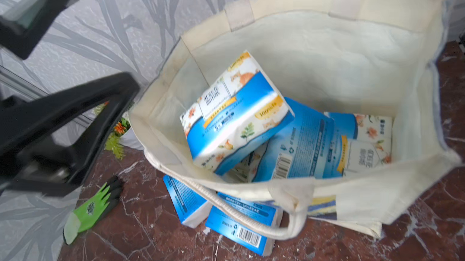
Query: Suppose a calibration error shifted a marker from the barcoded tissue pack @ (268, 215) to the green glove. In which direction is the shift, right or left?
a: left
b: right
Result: a
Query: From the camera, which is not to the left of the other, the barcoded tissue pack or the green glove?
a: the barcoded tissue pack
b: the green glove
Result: a
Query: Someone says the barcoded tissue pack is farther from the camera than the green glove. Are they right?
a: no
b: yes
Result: a
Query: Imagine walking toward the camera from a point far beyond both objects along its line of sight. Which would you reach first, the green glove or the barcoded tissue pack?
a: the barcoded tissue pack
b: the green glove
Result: b
